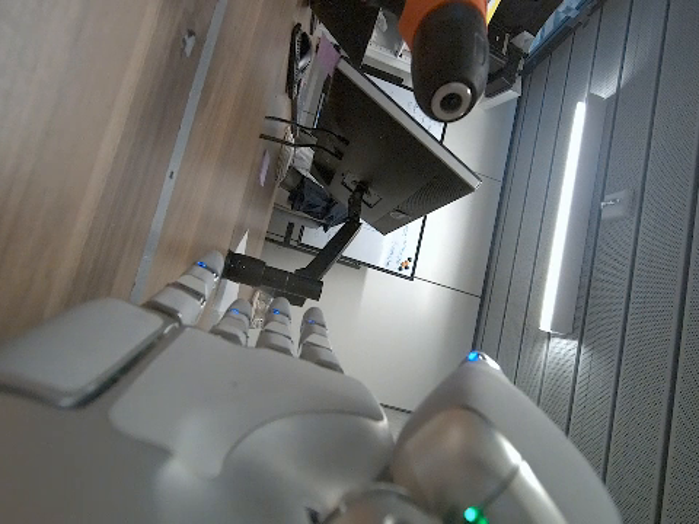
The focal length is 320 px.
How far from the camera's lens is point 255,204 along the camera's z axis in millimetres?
849

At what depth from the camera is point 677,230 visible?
1336 millimetres

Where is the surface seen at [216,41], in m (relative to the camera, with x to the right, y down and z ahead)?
(-0.116, -0.177, 0.280)

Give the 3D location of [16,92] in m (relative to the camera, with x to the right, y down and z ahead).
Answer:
(-0.119, -0.056, 0.112)

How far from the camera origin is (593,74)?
6.363ft

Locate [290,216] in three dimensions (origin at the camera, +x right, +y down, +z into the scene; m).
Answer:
(-0.290, -0.204, 1.554)

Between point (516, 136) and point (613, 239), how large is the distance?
123.1 cm

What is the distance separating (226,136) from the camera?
366 millimetres

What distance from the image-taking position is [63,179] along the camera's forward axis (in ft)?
0.466

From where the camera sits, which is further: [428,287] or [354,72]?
[428,287]

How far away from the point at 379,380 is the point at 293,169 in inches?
58.39

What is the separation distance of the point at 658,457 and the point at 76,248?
176.1 cm

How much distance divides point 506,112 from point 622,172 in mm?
1197

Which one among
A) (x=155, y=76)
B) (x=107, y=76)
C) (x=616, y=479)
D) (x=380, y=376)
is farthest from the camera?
(x=380, y=376)

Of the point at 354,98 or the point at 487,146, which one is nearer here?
the point at 354,98

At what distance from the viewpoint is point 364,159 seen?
0.839 m

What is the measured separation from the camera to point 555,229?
6.376ft

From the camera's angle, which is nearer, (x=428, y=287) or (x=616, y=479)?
(x=616, y=479)

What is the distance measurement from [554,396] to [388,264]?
109.3 centimetres

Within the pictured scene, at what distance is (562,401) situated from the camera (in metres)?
1.626

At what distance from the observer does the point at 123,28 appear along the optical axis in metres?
0.158

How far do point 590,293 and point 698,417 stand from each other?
606mm

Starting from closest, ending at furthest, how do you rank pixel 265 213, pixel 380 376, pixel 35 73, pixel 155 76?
pixel 35 73 → pixel 155 76 → pixel 265 213 → pixel 380 376
